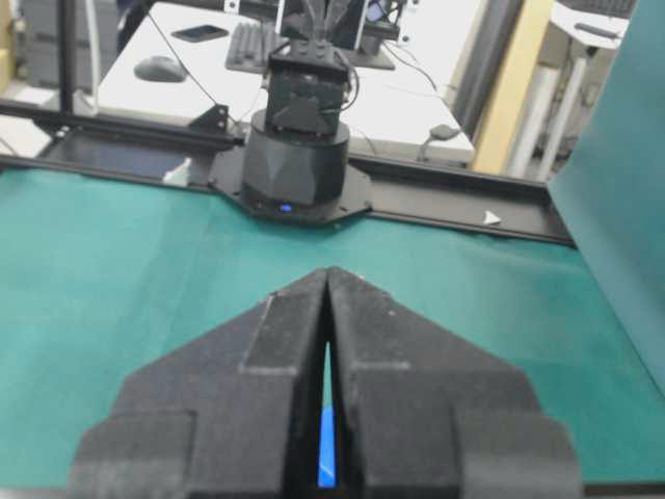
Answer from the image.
### What distance is the point at (630, 454) from the camera at?
49.3 cm

### The point at (325, 87) or the point at (595, 401): which one is farther away from the camera?
The point at (325, 87)

### How far back from the point at (19, 318) is the point at (488, 177) along the optical axis?
39.0 cm

### Give me the range from the camera to the point at (68, 53).
85.3 cm

### need distance the point at (595, 401) to the point at (630, 454)
5.5 cm

